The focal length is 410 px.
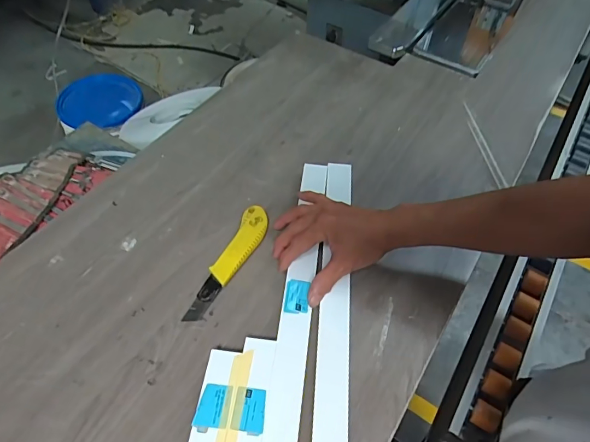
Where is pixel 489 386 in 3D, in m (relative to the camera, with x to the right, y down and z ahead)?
(0.214, 0.183, 0.444)

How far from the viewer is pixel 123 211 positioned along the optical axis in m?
0.560

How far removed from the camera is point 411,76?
749 mm

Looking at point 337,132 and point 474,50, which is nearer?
point 337,132

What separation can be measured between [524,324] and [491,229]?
15.4 centimetres

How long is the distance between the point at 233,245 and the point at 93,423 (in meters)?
0.236

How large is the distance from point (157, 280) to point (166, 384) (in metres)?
0.130

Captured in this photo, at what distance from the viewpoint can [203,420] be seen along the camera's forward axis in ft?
1.284

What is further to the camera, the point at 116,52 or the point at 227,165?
the point at 116,52

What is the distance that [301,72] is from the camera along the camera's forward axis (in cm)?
76.6

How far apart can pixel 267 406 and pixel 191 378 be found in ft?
0.295

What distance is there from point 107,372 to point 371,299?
12.00 inches

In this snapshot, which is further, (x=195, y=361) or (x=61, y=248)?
(x=61, y=248)

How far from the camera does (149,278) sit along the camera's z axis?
504 millimetres

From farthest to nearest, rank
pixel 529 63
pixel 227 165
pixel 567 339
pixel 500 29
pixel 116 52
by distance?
pixel 116 52, pixel 567 339, pixel 500 29, pixel 529 63, pixel 227 165

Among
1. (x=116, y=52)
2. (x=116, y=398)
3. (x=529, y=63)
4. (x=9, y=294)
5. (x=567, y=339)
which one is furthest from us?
(x=116, y=52)

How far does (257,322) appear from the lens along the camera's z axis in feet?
1.544

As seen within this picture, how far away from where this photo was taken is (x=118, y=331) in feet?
1.506

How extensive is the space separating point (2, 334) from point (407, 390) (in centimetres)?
44.9

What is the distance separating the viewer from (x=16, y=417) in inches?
15.97

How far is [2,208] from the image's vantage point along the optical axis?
31.30 inches

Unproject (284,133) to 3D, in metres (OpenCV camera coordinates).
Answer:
(-0.017, -0.140, 0.651)

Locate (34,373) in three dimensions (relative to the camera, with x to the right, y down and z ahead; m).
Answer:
(-0.277, 0.162, 0.431)
